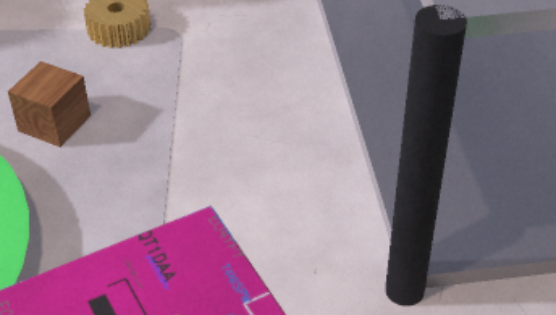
<question>Is it the case that the gear at (x=117, y=18) lies farther from the camera than the point at (x=430, y=141)?</question>
<answer>Yes.</answer>
<question>Is it the case that the point at (x=333, y=241) lies farther from the camera than the point at (x=433, y=86)?</question>
<answer>Yes.</answer>
<question>how far away is the point at (x=60, y=104) from the camera in this shot
No need to be exact.</question>
<answer>57 cm.</answer>
<question>If I'm looking through this camera, how far away is the point at (x=459, y=109)? No need to be exact.</question>
<answer>59 cm.</answer>
<question>What's the 3D distance the point at (x=459, y=109) to the point at (x=430, y=141)? No need to be exact.</question>
<answer>18 cm.</answer>
<question>From where this photo was taken, how far away is the point at (x=500, y=178)? No need to be exact.</question>
<answer>55 cm.</answer>
